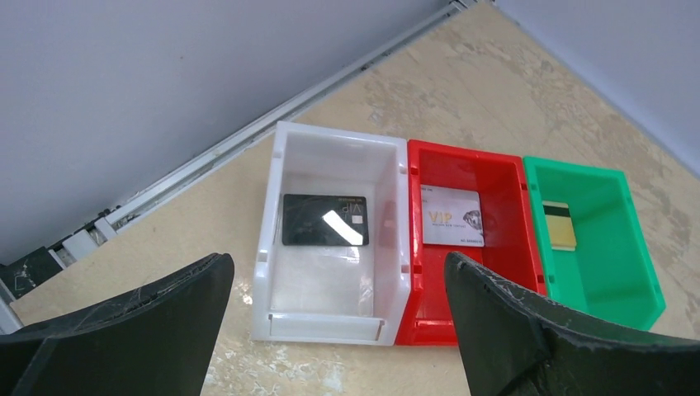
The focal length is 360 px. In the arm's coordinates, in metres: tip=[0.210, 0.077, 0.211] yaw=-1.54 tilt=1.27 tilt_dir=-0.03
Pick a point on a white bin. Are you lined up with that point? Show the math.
White bin: at (331, 290)
Going straight down, the gripper lands at: (307, 312)
Error right in the image ≈ 0.025 m
Error up in the image ≈ 0.027 m
Image right, in the arm's axes = (cos(yaw), sin(yaw)) = (cos(-1.54), sin(-1.54)) = (0.031, -1.000)
Image up, in the arm's axes = (-sin(yaw), cos(yaw)) = (1.000, 0.031)
Move = error right * image right + error up * image up = 0.025 * (0.031, -1.000) + 0.027 * (1.000, 0.031) = (0.028, -0.024) m
Goal = tip + move = (0.210, 0.077) + (0.028, -0.024) = (0.238, 0.053) m
Length of the move = sqrt(0.028^2 + (-0.024)^2) = 0.037 m
Lined up (within 0.02 m)? 0.037 >= 0.02, so no
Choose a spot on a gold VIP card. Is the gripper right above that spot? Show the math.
Gold VIP card: at (453, 227)
Going straight down, the gripper lands at: (307, 312)
Error right in the image ≈ 0.153 m
Error up in the image ≈ 0.096 m
Image right, in the arm's axes = (cos(yaw), sin(yaw)) = (cos(-1.54), sin(-1.54)) = (0.031, -1.000)
Image up, in the arm's axes = (-sin(yaw), cos(yaw)) = (1.000, 0.031)
Move = error right * image right + error up * image up = 0.153 * (0.031, -1.000) + 0.096 * (1.000, 0.031) = (0.101, -0.150) m
Goal = tip + move = (0.210, 0.077) + (0.101, -0.150) = (0.311, -0.073) m
Length of the move = sqrt(0.101^2 + (-0.150)^2) = 0.181 m
Lined up (within 0.02 m)? 0.181 >= 0.02, so no
